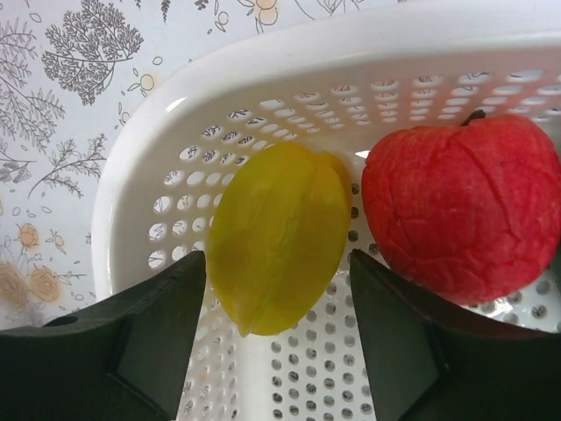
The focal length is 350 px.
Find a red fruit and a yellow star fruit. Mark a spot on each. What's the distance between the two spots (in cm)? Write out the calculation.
Red fruit: pixel (460, 206), depth ≈ 9.7 cm
Yellow star fruit: pixel (276, 228), depth ≈ 13.0 cm
Gap across the image ≈ 5.3 cm
Depth gap = 13.0 - 9.7 = 3.3 cm
Distance = √(gap across the image² + depth gap²) = √(5.3² + 3.3²) = 6.2 cm
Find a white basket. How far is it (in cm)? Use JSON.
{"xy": [263, 79], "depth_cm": 9.2}
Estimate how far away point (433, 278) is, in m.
0.108
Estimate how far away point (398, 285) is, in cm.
10.1
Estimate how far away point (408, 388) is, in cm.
8.2
